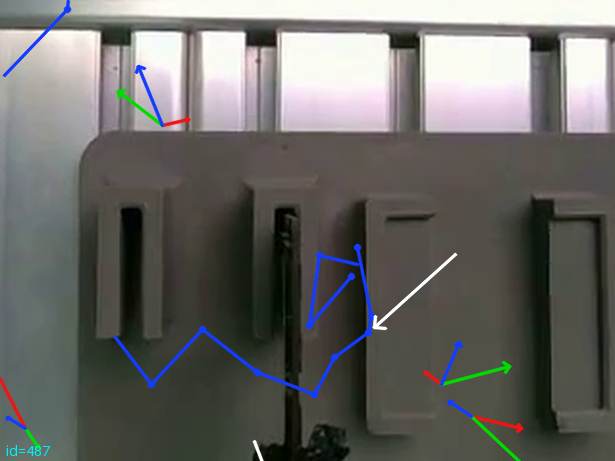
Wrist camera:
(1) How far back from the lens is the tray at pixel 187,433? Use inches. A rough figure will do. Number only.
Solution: 8
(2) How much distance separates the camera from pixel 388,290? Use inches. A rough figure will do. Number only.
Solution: 8
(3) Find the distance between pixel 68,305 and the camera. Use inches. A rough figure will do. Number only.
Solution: 8
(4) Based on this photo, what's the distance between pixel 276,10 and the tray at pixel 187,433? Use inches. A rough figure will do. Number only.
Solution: 5
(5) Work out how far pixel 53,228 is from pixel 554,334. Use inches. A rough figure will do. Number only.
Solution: 5
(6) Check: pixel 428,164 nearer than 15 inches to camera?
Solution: yes
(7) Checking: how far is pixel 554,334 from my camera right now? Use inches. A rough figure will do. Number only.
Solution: 8
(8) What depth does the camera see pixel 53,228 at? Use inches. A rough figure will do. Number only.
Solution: 8
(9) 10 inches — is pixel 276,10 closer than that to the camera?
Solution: yes
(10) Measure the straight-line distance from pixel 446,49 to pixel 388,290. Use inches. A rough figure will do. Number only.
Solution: 3
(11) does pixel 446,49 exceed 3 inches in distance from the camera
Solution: yes
